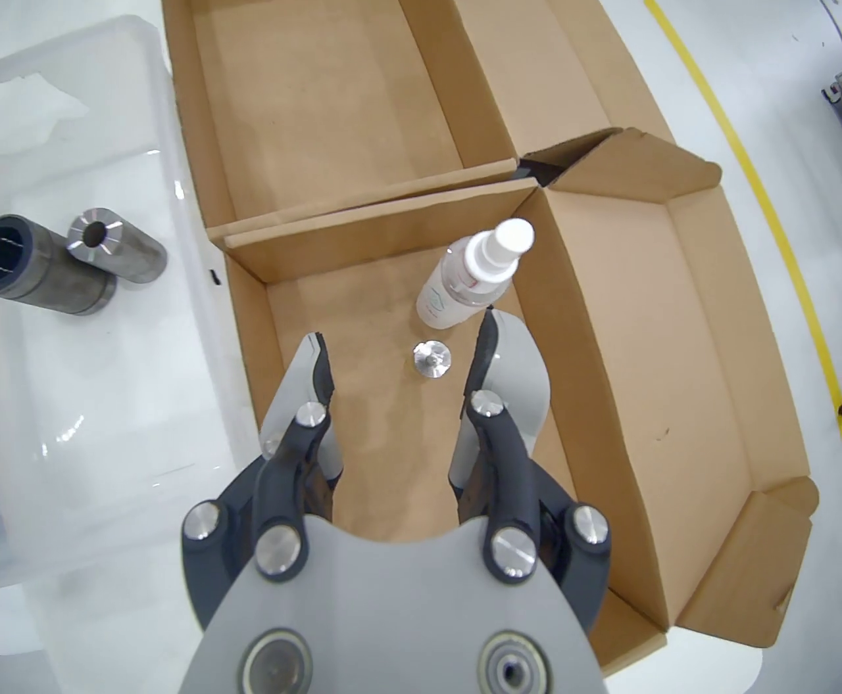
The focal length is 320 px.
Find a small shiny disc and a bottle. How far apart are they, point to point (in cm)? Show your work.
Small shiny disc: pixel (431, 361), depth ~ 24.4 cm
Bottle: pixel (470, 278), depth ~ 15.5 cm
Difference across the image ~ 5.0 cm
Depth difference = 24.4 - 15.5 = 8.9 cm
Straight-line distance = sqrt(difference across the image**2 + depth difference**2) = sqrt(5.0**2 + 8.9**2) = 10.2 cm
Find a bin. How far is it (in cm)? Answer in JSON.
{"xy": [80, 99], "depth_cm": 19.6}
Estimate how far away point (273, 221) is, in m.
0.192
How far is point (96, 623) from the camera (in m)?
0.209
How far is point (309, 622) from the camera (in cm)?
4.8
